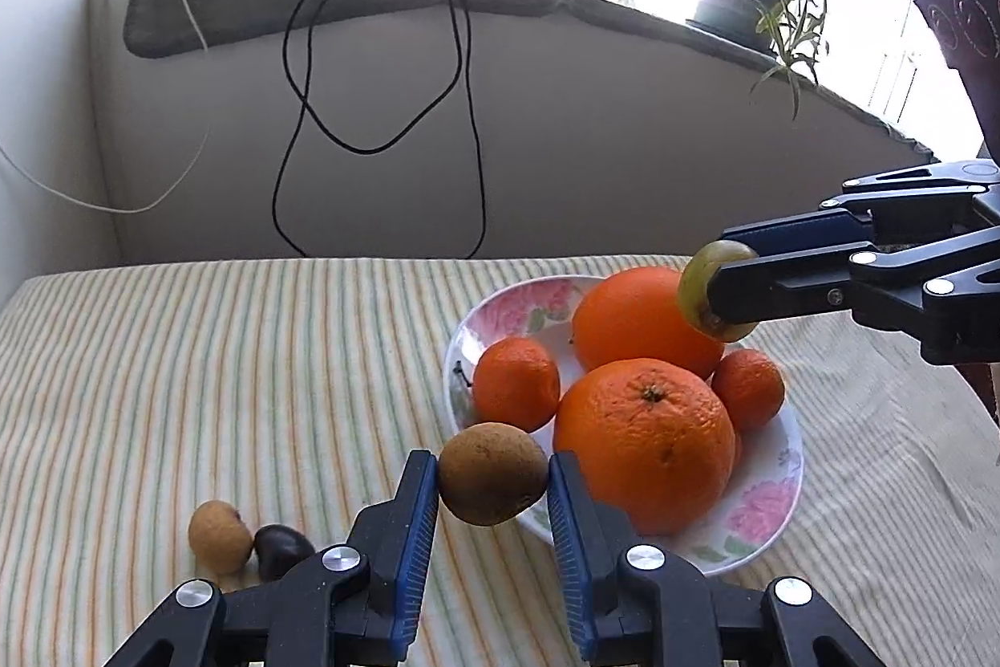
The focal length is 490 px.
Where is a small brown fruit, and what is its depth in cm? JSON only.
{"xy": [491, 469], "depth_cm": 11.1}
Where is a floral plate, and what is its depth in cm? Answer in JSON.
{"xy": [759, 502], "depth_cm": 18.6}
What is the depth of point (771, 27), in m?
0.399
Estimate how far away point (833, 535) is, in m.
0.198
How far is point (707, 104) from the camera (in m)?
0.514
